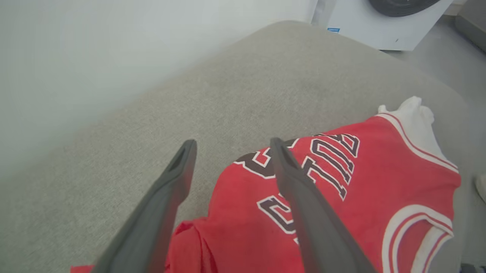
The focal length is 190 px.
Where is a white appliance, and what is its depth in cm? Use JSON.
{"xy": [383, 23], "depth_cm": 94.5}
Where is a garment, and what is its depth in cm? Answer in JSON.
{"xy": [341, 189], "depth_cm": 20.4}
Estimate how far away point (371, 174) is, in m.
0.222
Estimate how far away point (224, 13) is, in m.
0.563
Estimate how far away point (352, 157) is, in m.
0.224
